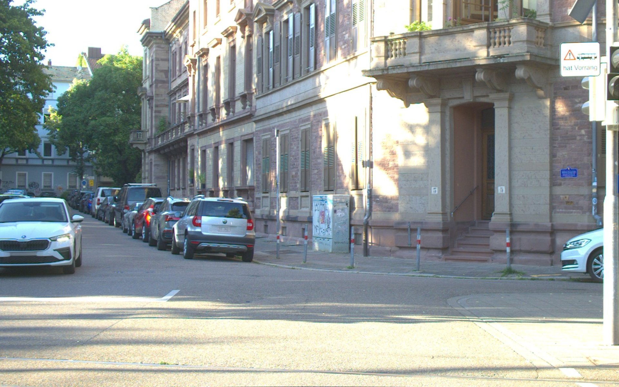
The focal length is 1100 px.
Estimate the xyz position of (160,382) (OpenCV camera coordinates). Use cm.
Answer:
(-120, 156, 902)

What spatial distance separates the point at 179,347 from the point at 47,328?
2175 mm

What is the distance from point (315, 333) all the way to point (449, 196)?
51.3 ft

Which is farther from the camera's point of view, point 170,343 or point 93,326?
point 93,326

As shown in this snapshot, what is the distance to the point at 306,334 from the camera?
12177 mm

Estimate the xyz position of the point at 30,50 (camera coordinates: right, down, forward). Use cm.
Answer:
(-1100, -550, 4386)

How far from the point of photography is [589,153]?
980 inches

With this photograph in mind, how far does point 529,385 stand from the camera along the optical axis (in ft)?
30.0

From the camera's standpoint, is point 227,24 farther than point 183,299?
Yes

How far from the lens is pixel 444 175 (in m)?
27.5

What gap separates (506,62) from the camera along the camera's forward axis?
2486cm

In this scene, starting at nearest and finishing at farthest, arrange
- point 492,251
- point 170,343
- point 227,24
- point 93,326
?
point 170,343 → point 93,326 → point 492,251 → point 227,24

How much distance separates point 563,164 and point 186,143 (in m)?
40.5

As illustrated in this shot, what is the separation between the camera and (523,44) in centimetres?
2478

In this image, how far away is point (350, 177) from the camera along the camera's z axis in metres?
32.0

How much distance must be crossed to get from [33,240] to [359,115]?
12863mm

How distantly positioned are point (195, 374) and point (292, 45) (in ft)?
100

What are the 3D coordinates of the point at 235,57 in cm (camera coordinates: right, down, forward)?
(-322, -586, 4923)

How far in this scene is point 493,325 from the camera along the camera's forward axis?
1345 centimetres

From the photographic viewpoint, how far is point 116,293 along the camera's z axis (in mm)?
17319

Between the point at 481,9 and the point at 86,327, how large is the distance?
74.4ft

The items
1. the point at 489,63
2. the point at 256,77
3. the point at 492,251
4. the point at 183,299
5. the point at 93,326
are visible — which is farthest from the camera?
the point at 256,77

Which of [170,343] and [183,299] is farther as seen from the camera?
[183,299]
